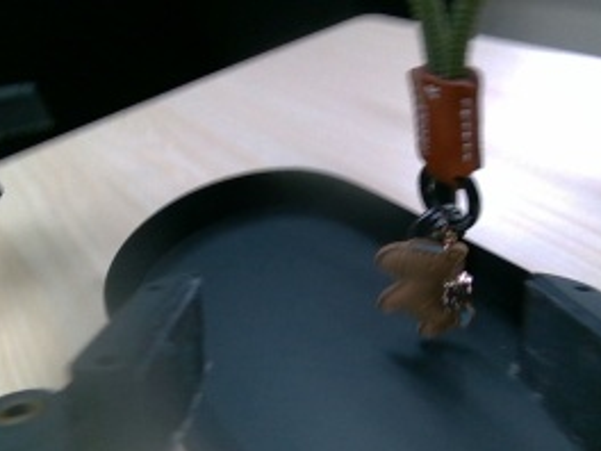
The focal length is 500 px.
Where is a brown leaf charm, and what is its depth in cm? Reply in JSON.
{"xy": [426, 292], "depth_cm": 21.1}
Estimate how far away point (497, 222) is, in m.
0.294
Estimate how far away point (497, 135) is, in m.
0.368
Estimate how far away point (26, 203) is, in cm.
38.1
